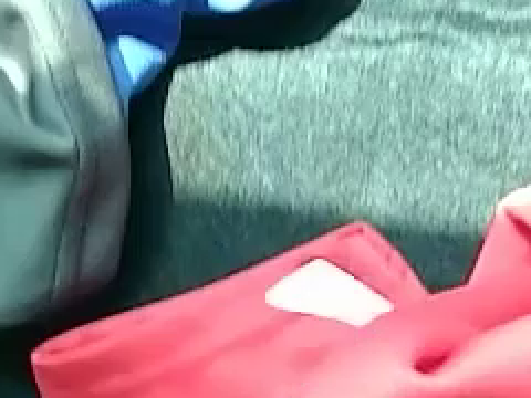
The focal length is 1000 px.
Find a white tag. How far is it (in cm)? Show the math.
Pixel: (324, 290)
Endpoints: (281, 280), (391, 303)
Apparent size = sqrt((391 - 281)**2 + (303 - 280)**2) = 112 px
True size ~ 3.0 cm
Depth = focal length * true size / apparent size = 1000 * 3.0 / 112 = 26.8 cm
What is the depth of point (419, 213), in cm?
27.8
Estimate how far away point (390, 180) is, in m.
0.281
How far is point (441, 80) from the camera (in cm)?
28.1
